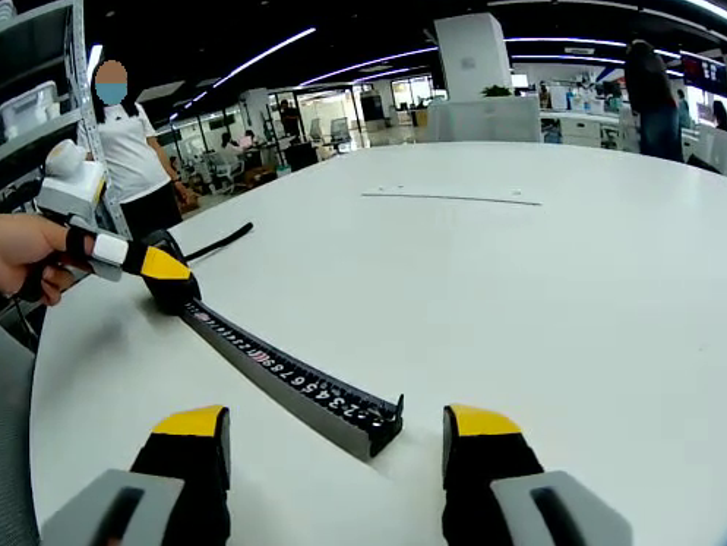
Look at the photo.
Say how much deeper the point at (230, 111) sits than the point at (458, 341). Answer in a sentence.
Taking the point at (458, 341) as the reference, the point at (230, 111) is farther away by 4822 mm.
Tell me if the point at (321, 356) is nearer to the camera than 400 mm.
Yes
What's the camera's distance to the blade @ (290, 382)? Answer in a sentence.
From the viewpoint of this photo, the blade @ (290, 382) is 160 mm away.
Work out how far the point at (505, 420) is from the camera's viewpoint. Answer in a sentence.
The z-distance from the camera to the point at (505, 420) is 87 mm.
